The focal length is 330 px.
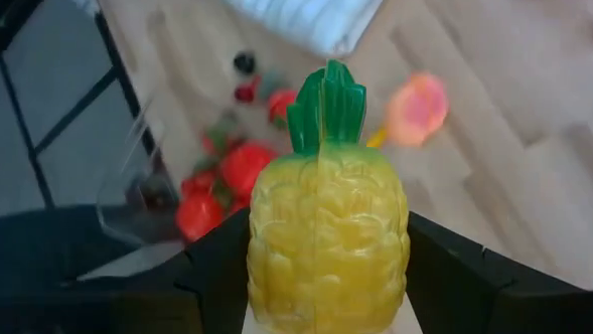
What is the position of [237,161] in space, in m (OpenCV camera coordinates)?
(-0.058, -0.005, 0.321)

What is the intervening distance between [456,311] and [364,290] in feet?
0.069

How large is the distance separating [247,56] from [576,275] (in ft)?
1.188

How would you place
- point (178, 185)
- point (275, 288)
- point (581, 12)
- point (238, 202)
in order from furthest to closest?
1. point (178, 185)
2. point (238, 202)
3. point (581, 12)
4. point (275, 288)

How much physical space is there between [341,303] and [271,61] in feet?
1.074

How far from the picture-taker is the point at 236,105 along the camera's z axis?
388mm

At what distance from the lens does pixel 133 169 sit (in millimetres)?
449

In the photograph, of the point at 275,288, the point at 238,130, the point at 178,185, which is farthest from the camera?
the point at 178,185

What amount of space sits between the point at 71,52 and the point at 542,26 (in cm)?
64.6

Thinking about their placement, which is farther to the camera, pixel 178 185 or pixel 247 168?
pixel 178 185

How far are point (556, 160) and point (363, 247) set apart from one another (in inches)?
10.36

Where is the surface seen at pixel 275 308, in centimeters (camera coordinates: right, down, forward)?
(-0.5, 3.7, 8.5)

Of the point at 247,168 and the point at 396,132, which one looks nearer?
the point at 396,132

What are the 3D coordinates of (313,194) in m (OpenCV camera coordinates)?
(0.004, 0.007, 0.085)

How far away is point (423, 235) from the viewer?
0.084 metres

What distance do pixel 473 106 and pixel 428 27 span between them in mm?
84

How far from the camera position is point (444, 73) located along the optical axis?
0.964 feet

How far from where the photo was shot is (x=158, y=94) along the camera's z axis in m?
0.442

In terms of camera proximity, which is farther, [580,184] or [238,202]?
[238,202]

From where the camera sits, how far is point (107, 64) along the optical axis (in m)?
0.505

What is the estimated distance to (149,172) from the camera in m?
0.444

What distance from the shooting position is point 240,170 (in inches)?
12.51

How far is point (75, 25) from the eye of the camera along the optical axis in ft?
1.768
